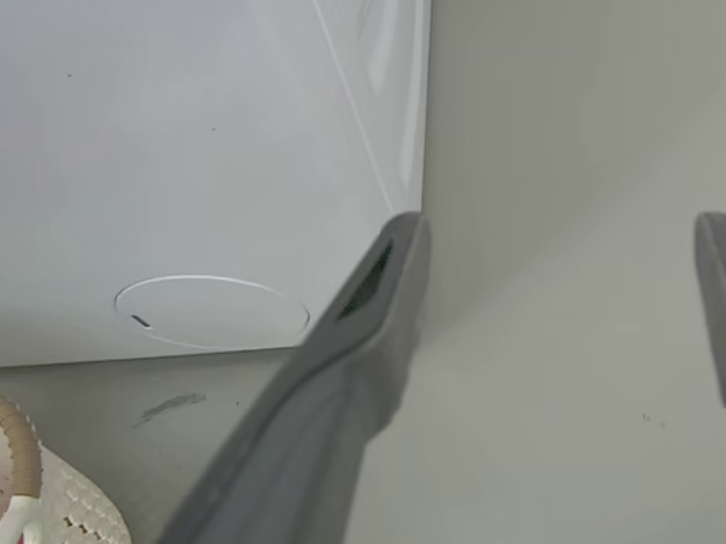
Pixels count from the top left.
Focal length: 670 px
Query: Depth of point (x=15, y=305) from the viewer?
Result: About 47.8 cm
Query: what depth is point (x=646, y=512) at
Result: About 41.9 cm
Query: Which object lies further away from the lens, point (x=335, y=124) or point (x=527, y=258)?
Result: Point (x=527, y=258)
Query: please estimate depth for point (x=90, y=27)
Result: About 26.9 cm
